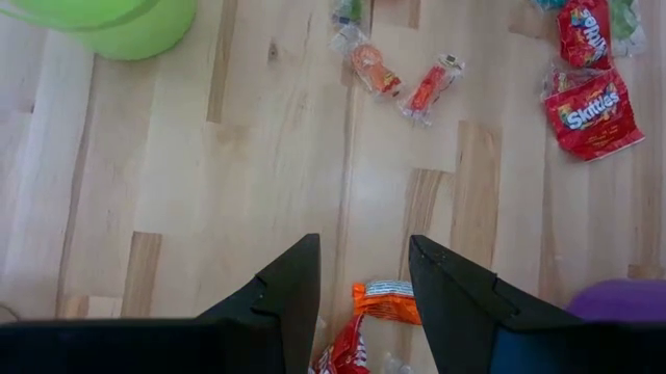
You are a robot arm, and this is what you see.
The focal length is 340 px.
Query: The spot at pixel column 495, row 303 or the spot at pixel column 384, row 55: which one is nearer the camera?
Result: the spot at pixel column 495, row 303
Query: Tell me if the spot at pixel column 322, row 247 is beyond 500 mm from the camera.
Result: no
Query: So how far away from us is the spot at pixel column 564, row 123 in this picture?
Result: roughly 308 mm
Query: From where this photo was taken, how far away is the spot at pixel column 31, row 33?
Result: roughly 269 mm
Query: Does the gap between the lens and the spot at pixel column 486, row 260 exceed 220 mm?
Result: yes
Query: How far away does the spot at pixel column 426, row 170 sit from the point where this was shot?
Result: roughly 299 mm
